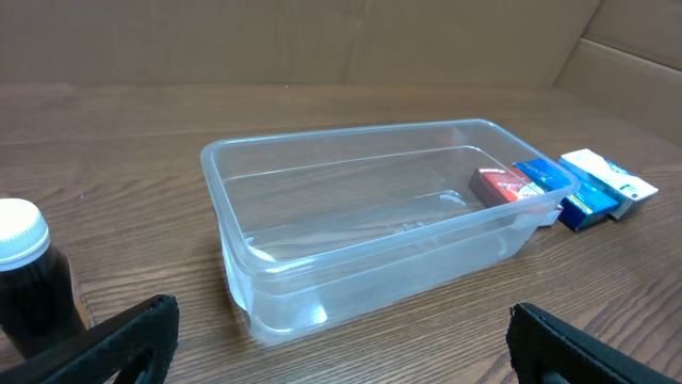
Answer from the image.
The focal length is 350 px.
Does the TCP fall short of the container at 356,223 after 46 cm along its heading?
No.
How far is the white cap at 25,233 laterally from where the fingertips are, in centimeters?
My estimate is 14.4 cm to the left.
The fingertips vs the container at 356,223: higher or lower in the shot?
The fingertips are lower in the shot.
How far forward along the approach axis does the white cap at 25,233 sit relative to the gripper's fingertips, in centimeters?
Estimated 6.1 cm.
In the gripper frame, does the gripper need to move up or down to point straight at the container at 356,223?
Move the gripper down.
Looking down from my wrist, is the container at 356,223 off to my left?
No.
